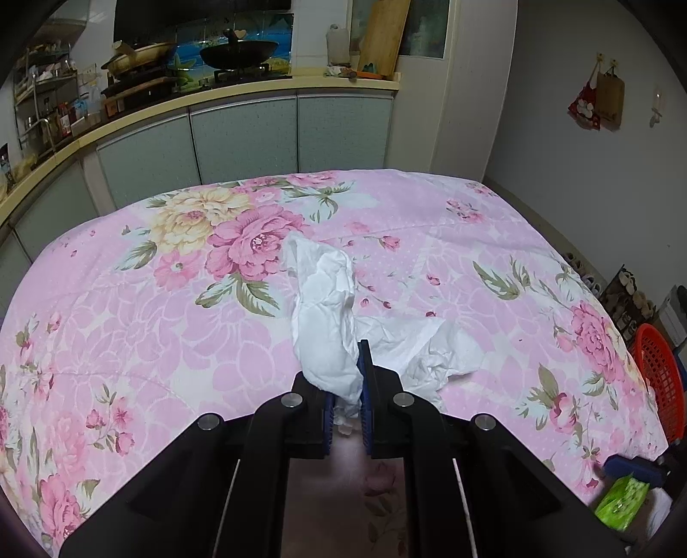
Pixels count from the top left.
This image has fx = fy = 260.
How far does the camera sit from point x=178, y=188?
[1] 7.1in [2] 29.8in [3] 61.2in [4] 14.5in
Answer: 2
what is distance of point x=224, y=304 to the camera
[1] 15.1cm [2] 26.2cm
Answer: 1
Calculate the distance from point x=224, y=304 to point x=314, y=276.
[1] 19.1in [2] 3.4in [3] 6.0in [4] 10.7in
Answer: 2
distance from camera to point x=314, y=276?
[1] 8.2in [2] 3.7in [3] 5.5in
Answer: 2
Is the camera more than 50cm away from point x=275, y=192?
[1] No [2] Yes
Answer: 1
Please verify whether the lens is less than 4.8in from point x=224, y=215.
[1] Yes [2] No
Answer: 2
